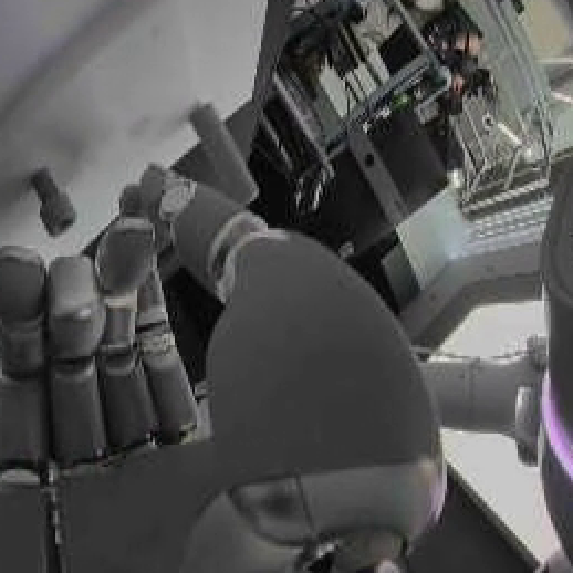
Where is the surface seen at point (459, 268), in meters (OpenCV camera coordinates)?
(1.854, -0.127, 3.002)

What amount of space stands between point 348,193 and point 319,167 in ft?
0.703

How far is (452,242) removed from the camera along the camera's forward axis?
10.029ft

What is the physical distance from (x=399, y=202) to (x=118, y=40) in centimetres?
112.8

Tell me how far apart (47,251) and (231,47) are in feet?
0.483

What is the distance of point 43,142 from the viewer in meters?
0.073

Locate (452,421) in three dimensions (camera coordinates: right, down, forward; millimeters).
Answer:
(270, 168, 435)

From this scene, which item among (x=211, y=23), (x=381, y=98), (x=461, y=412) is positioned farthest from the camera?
(x=381, y=98)

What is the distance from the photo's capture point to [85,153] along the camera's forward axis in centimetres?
10.1

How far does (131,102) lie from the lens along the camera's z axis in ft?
0.333

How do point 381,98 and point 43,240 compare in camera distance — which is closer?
point 43,240

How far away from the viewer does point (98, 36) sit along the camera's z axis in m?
0.062

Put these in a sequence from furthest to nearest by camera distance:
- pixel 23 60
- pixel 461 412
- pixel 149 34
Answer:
pixel 461 412, pixel 149 34, pixel 23 60

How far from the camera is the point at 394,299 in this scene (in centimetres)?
339.5

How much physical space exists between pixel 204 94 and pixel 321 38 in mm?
1049

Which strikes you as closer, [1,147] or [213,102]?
[1,147]

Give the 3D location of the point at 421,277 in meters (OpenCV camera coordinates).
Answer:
(1.533, -0.066, 3.286)

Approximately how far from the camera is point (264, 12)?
0.414 feet

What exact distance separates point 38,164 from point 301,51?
109.2 cm

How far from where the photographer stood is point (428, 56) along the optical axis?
983 millimetres

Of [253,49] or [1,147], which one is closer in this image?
[1,147]

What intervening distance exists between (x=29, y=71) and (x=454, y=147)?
329.7 centimetres

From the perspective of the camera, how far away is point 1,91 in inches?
1.87
